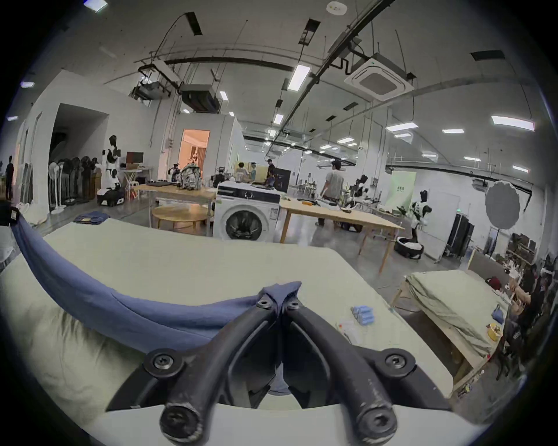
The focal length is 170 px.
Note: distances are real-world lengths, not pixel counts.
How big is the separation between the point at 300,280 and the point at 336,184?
3.488 meters

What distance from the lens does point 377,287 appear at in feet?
5.887

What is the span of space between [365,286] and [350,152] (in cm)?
852.3

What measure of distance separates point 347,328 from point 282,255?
56.5 centimetres

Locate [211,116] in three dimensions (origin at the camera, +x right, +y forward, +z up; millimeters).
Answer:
(-2619, 5181, 4119)

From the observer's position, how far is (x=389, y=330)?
449 mm

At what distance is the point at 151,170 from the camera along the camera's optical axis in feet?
15.065

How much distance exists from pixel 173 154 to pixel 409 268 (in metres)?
8.070

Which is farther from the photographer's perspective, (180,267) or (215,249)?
(215,249)

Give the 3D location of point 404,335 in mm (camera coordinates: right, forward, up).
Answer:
(485, 411, -435)

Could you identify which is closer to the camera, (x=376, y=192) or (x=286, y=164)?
(x=376, y=192)

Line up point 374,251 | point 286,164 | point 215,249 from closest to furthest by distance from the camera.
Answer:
point 215,249 < point 374,251 < point 286,164

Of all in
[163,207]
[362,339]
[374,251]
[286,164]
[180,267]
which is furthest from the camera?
[286,164]

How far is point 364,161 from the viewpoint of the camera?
5886 millimetres

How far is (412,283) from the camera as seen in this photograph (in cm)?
110.8

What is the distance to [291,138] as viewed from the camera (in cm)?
782.2

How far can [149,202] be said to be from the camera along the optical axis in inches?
60.74

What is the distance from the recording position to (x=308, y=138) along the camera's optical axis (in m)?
8.002

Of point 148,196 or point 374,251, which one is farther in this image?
point 374,251

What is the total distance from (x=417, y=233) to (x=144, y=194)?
7.253 meters

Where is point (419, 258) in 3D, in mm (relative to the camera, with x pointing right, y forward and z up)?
(3292, 2878, -824)

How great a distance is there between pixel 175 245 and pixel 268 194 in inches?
36.59

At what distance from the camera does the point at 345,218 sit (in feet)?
5.453
